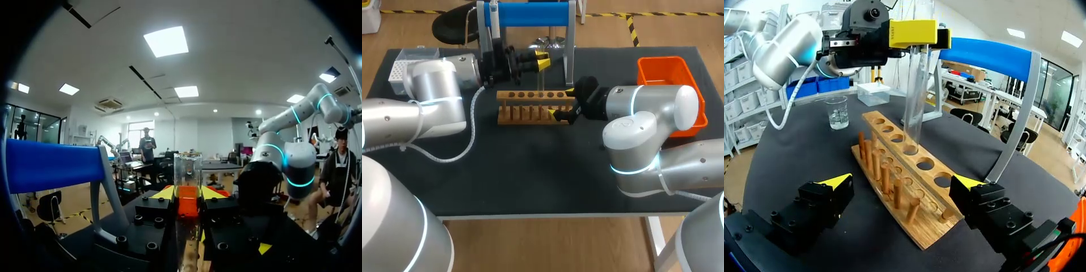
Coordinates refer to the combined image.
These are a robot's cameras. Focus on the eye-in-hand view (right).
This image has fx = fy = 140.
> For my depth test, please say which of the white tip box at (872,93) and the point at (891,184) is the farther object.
the white tip box at (872,93)
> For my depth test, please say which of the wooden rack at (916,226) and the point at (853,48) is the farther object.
the wooden rack at (916,226)
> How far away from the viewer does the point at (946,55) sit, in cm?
roughly 27.8 centimetres
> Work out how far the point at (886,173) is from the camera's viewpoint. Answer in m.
roughly 0.171 metres
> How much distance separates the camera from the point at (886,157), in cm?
roughly 26.8 centimetres
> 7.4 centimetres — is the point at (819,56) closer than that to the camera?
no
